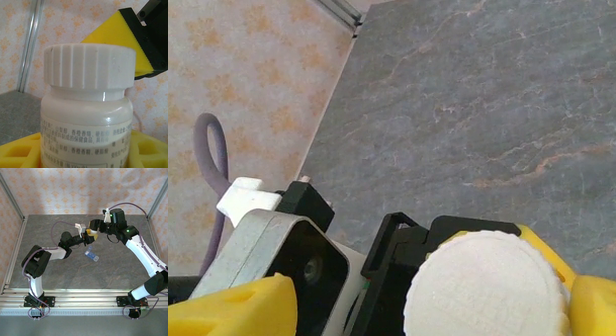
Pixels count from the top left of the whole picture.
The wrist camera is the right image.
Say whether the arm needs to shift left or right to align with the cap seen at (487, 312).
right
